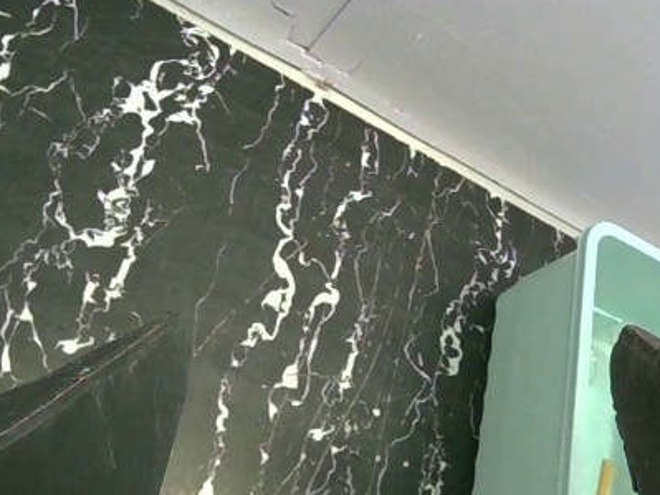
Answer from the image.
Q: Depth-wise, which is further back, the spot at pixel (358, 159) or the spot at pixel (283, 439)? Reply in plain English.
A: The spot at pixel (358, 159) is the more distant one.
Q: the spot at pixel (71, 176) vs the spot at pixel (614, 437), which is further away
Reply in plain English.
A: The spot at pixel (614, 437) is the farther one.
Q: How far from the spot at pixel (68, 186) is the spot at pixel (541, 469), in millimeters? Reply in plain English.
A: The distance is about 399 mm.
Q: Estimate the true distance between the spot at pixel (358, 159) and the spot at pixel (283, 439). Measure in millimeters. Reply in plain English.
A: Best guess: 256 mm.
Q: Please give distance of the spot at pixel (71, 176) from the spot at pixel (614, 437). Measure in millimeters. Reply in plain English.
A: approx 549 mm
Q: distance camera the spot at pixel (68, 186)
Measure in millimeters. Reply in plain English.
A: Around 524 mm.
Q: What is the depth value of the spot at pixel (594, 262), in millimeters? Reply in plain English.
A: I'd estimate 545 mm.
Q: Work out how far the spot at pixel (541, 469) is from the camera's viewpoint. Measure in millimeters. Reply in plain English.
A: Approximately 519 mm.
